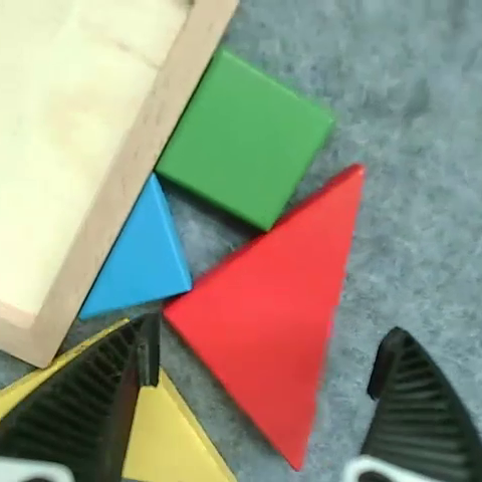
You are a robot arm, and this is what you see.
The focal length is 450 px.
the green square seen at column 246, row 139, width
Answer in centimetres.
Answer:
roughly 3.5 cm
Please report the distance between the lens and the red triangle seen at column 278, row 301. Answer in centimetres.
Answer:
roughly 12.8 cm
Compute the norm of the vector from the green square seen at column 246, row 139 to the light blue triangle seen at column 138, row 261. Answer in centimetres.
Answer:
roughly 4.4 cm
